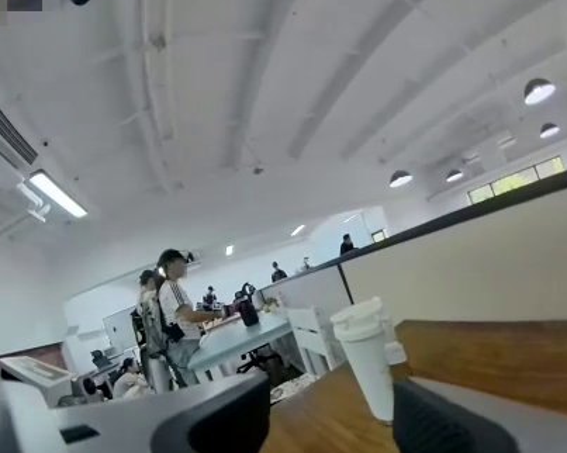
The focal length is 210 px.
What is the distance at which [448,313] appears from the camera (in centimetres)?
43.8

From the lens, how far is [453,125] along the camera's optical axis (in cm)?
412.9

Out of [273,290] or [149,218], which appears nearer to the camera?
[273,290]

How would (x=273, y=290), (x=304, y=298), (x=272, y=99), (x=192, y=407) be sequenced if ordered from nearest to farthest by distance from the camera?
(x=192, y=407)
(x=304, y=298)
(x=273, y=290)
(x=272, y=99)

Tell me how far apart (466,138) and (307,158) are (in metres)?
4.283

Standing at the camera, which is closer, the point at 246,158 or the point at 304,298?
the point at 304,298

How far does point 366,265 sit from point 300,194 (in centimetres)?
414.2

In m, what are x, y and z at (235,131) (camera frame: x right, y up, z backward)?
(-0.840, 1.625, -3.682)

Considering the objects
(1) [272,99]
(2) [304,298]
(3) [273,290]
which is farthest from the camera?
(1) [272,99]

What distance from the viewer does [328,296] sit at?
1.030 metres

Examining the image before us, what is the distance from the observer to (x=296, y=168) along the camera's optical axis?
492.9 centimetres

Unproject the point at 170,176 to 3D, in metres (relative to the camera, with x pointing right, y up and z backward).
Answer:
(-1.988, 0.918, -3.754)

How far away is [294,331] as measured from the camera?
111.6 cm

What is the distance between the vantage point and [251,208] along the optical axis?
4.448 m

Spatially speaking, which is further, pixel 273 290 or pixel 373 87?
pixel 373 87

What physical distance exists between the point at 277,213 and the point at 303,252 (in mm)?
1374

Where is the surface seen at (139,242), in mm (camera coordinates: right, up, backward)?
(-2658, -200, -3742)

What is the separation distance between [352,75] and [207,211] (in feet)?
11.238

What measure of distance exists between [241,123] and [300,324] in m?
3.415

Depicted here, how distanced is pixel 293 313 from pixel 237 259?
13.623 feet

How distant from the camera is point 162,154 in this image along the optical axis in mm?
3198

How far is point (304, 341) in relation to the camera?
1011 millimetres

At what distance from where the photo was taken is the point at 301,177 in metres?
4.901
